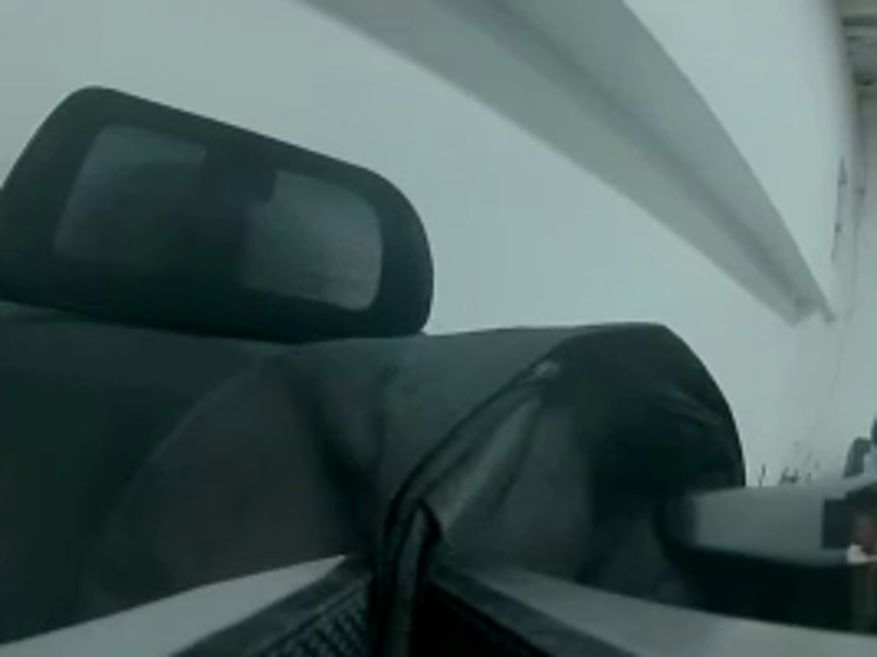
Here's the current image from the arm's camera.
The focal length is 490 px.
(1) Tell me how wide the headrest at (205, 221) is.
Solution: about 178 mm
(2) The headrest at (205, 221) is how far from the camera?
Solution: about 394 mm
